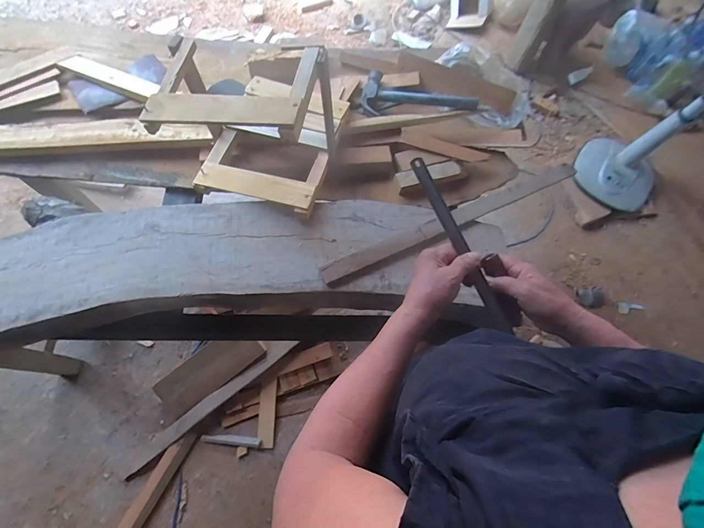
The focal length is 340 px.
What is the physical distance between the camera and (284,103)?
1.378 feet

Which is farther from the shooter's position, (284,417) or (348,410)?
(284,417)

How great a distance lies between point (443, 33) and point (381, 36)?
0.377m

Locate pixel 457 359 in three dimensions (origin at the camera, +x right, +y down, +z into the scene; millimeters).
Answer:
(82, 75, 266)

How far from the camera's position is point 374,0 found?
213.1cm

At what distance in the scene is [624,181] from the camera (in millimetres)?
1586

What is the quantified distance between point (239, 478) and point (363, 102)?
113.5cm

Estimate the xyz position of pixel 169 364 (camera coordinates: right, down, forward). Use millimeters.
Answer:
(-635, 351, 1190)

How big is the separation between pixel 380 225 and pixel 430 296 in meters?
0.225

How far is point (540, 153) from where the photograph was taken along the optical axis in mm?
1723

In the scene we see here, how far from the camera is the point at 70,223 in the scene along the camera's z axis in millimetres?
535

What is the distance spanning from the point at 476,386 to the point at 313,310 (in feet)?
1.248

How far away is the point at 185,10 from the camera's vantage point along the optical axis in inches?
83.54

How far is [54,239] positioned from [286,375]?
0.801 metres

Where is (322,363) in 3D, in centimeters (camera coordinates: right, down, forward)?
(-10.1, 34.2, 117.9)

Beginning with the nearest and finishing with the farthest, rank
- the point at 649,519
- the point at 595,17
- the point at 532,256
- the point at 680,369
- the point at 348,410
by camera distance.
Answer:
1. the point at 649,519
2. the point at 680,369
3. the point at 348,410
4. the point at 532,256
5. the point at 595,17

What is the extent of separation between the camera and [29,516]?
1000 millimetres

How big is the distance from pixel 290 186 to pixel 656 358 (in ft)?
1.595

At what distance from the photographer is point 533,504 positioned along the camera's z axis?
0.136 m

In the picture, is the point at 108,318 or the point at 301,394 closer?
the point at 108,318

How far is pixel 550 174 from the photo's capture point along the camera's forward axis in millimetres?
659

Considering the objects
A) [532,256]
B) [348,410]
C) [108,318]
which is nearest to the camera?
[348,410]

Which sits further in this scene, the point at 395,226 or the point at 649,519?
the point at 395,226
